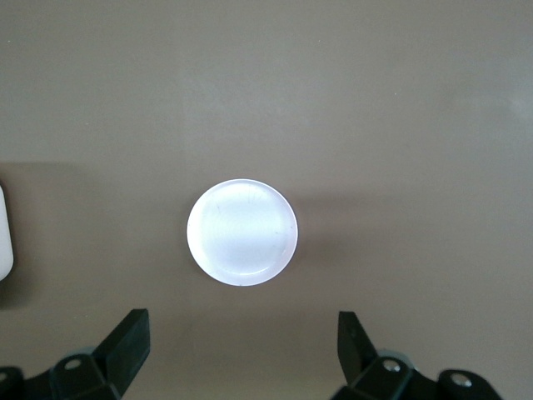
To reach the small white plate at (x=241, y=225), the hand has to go left.
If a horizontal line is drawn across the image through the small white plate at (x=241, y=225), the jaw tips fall below it.
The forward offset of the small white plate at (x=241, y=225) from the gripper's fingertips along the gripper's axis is 15 inches.
